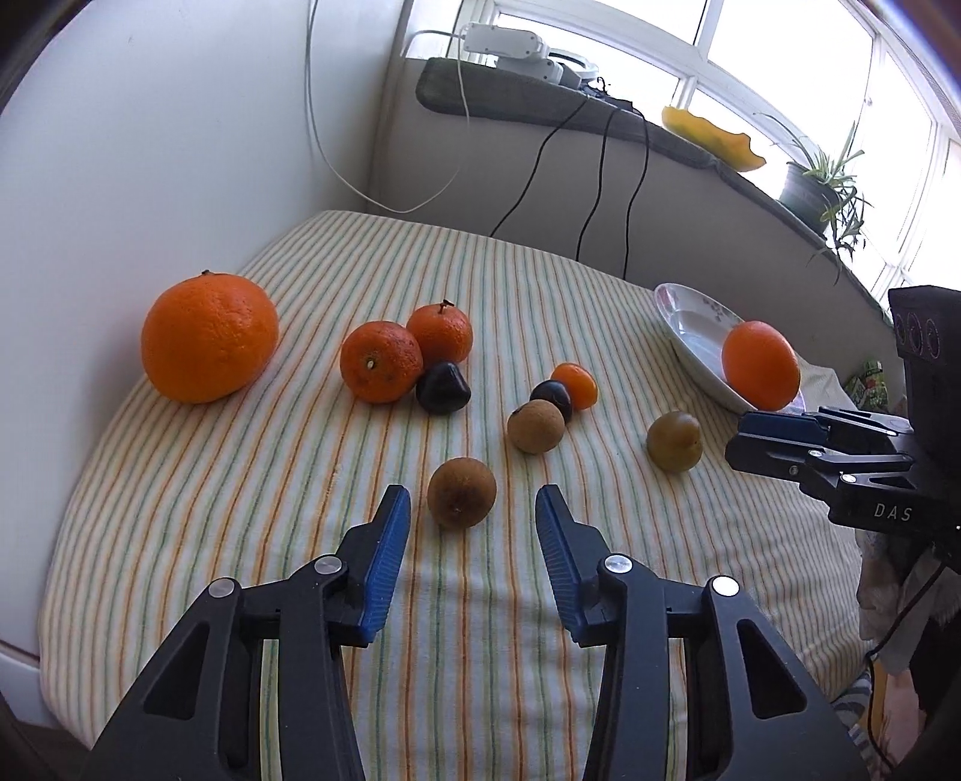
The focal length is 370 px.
Toward the dark plum seen at (442,387), the kumquat seen at (576,384) needs a camera-frame move of 70 mm to the left, 3 mm down and 24 mm back.
the big orange seen at (208,336) is the destination; in depth from the camera, the kumquat goes closer
from the camera's view, the big orange seen at (208,336) is, relative to the brown longan, on the left.
